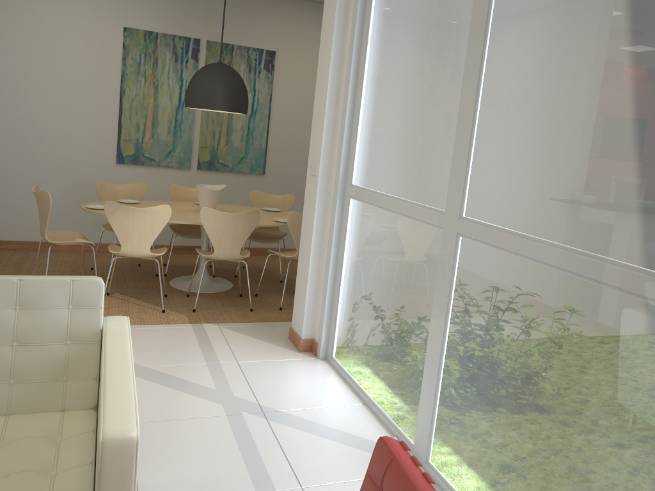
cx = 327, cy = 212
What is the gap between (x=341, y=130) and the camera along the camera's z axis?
12.7ft

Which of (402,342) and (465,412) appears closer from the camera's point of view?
(465,412)

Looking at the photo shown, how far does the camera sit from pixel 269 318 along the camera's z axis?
482 centimetres

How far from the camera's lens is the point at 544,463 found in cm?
207

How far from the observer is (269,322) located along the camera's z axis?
4703mm

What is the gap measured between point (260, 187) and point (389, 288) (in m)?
4.07

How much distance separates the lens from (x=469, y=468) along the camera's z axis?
8.14ft

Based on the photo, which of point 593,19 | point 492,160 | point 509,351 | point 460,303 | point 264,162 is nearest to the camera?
point 593,19

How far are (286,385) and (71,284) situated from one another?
5.75 ft

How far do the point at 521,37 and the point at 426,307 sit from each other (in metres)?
1.35

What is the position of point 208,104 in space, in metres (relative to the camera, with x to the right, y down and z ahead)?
(-1.08, -0.97, 5.12)

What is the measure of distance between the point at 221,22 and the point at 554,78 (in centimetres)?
521

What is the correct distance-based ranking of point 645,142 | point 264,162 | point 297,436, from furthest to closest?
point 264,162, point 297,436, point 645,142

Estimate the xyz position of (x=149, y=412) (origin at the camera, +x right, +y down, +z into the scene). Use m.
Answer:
(-0.97, 1.08, 3.07)

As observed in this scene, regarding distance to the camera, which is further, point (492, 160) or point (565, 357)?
point (492, 160)

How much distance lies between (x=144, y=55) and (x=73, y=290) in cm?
474

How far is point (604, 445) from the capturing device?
6.01 ft

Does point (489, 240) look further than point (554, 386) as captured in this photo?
Yes

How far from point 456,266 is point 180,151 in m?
4.71

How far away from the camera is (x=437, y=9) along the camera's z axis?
2914mm

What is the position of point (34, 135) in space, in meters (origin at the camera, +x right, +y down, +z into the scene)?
(-3.14, -0.82, 6.08)

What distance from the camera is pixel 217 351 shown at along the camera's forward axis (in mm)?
3980

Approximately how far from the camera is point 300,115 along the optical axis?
710cm
